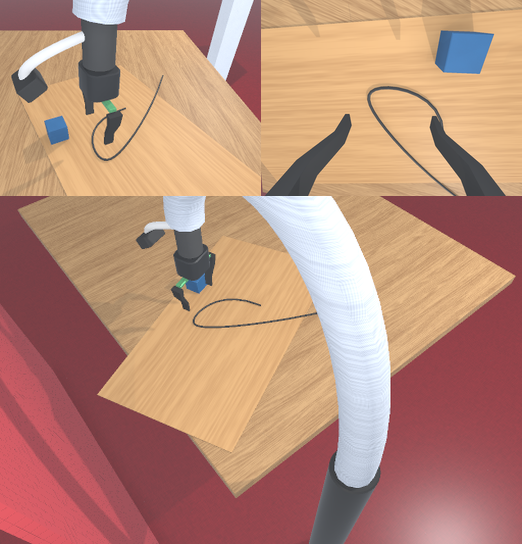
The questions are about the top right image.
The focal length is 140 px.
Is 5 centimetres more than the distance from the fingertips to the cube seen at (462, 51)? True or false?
false
